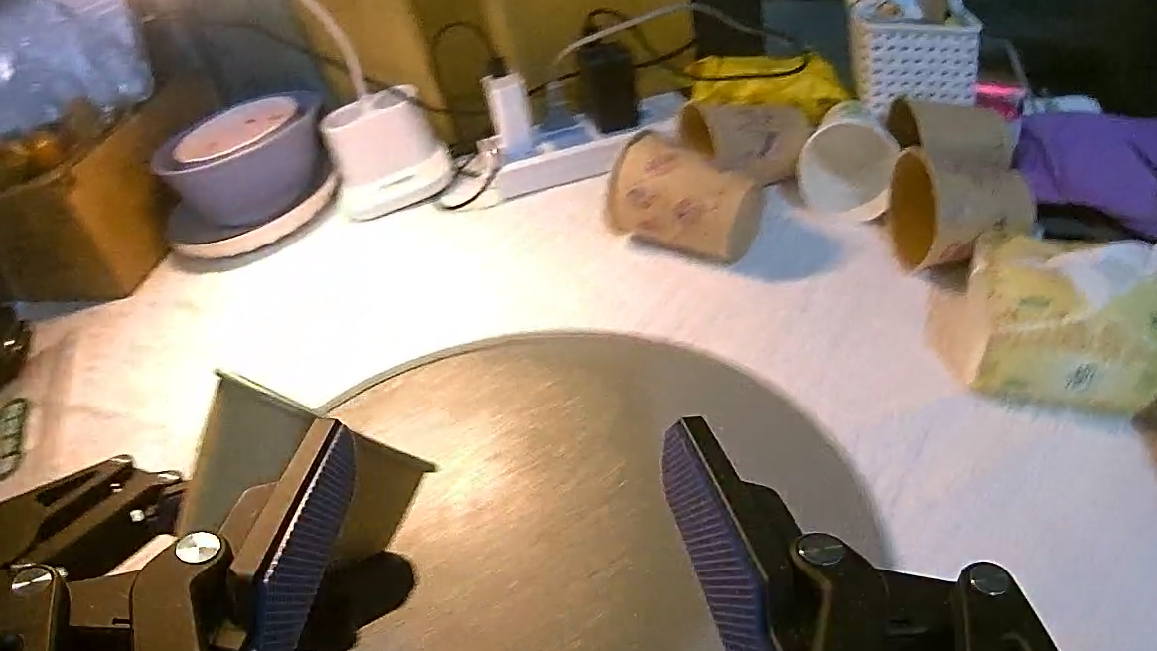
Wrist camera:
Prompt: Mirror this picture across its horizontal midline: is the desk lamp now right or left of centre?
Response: left

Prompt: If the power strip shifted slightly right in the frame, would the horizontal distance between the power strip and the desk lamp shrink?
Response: no

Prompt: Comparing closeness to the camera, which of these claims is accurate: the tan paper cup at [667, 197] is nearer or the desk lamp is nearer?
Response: the tan paper cup is nearer

